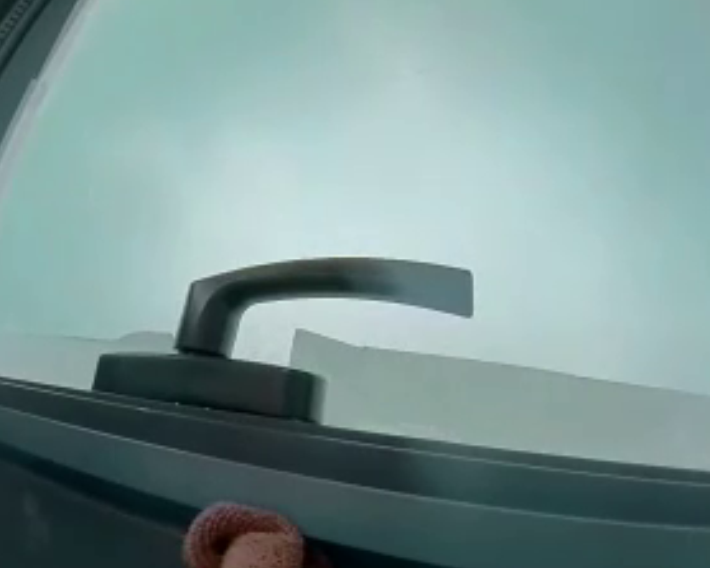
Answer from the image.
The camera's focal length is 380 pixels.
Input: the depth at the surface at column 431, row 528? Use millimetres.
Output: 78 millimetres
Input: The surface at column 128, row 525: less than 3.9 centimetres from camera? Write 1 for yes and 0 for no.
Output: 0
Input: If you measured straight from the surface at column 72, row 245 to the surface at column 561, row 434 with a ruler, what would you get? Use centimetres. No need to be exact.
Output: 34 centimetres
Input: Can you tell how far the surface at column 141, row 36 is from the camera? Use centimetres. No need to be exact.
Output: 37 centimetres
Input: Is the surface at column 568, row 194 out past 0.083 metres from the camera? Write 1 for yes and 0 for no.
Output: 1
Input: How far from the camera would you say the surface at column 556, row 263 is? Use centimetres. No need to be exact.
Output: 19 centimetres
